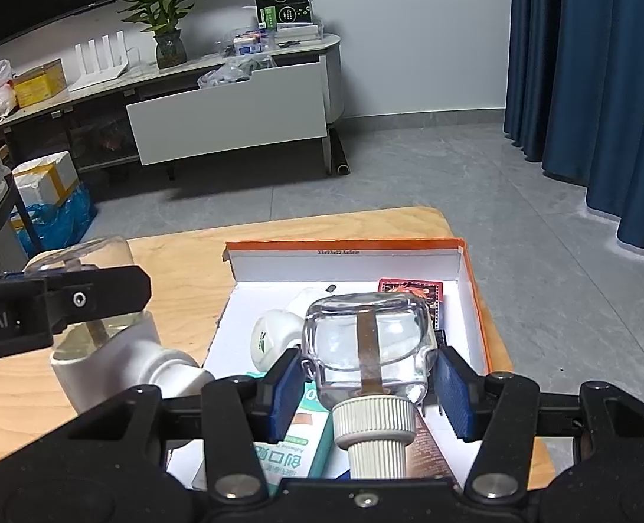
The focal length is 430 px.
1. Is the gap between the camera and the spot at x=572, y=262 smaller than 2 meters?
yes
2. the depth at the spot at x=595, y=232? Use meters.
1.068 meters
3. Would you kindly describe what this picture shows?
A black gripper with blue pads holds a clear, rounded container with a ribbed white neck over an open box of assorted items on a table, with a grey-floored room, a low cabinet and dark blue curtains behind.
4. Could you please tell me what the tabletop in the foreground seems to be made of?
It seems to be made of light-coloured wood.
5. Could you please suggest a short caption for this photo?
Gripper holding a clear container over a box
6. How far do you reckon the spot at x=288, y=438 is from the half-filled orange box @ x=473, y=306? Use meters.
0.172 meters
